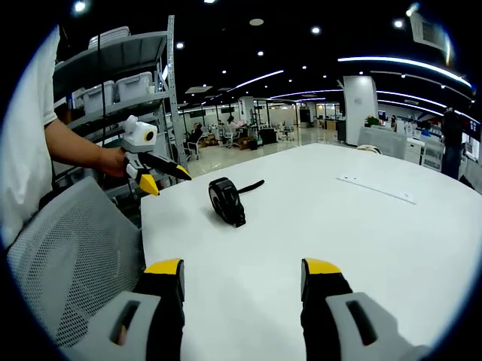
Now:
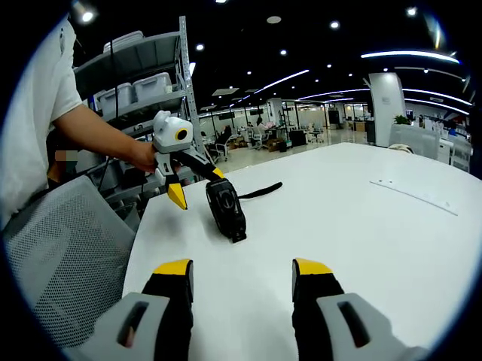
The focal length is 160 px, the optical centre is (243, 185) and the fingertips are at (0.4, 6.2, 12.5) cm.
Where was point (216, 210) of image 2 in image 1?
[221, 203]
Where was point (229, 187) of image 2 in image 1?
[230, 184]
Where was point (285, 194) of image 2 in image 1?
[267, 191]
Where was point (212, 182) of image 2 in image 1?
[215, 181]
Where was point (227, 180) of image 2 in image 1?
[227, 179]
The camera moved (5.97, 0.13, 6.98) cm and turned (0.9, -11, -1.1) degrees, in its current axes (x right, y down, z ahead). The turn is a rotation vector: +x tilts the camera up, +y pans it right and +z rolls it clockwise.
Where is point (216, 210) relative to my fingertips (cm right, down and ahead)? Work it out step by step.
Same point in image 1: (221, 203)
Lens distortion: small
With the camera's turn undone = (221, 203) rotated by (-0.9, 11, 1.1) degrees = (251, 205)
Disparity in x = 251 - 216 = 35 px
Pixels from centre = 251 - 243 = 8 px
Depth = (focal length × move right - pixels from centre × move ahead) / disparity = (160 × 5.97 - 8 × 6.98) / 35 = (955.2 - 55.84) / 35 = 899.36 / 35 = 25.7 cm
Right of the camera = (x - centre x) × depth / focal length = (216 - 243) × 25.7 / 160 = -4.3 cm
Down from the camera = (y - centre y) × depth / focal length = (210 - 185) × 25.7 / 160 = 4.0 cm
Offset = (right, down, depth) - fingertips = (-4.3, 4.0, 25.7) - (0.4, 6.2, 12.5) = (-4.7, -2.2, 13.2) cm
Is that point where the fingertips would close? no
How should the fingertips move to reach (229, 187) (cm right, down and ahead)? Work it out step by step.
Same point in image 1: (230, 184)
Lens distortion: small
With the camera's turn undone = (230, 184) rotated by (-0.9, 11, 1.1) degrees = (261, 187)
Disparity in x = 261 - 229 = 32 px
Pixels from centre = 261 - 243 = 18 px
Depth = (focal length × move right - pixels from centre × move ahead) / disparity = (160 × 5.97 - 18 × 6.98) / 32 = (955.2 - 125.64) / 32 = 829.56 / 32 = 25.9 cm
Right of the camera = (x - centre x) × depth / focal length = (229 - 243) × 25.9 / 160 = -2.3 cm
Down from the camera = (y - centre y) × depth / focal length = (187 - 185) × 25.9 / 160 = 0.3 cm
Offset = (right, down, depth) - fingertips = (-2.3, 0.3, 25.9) - (0.4, 6.2, 12.5) = (-2.7, -5.9, 13.4) cm
Is that point where the fingertips would close? no
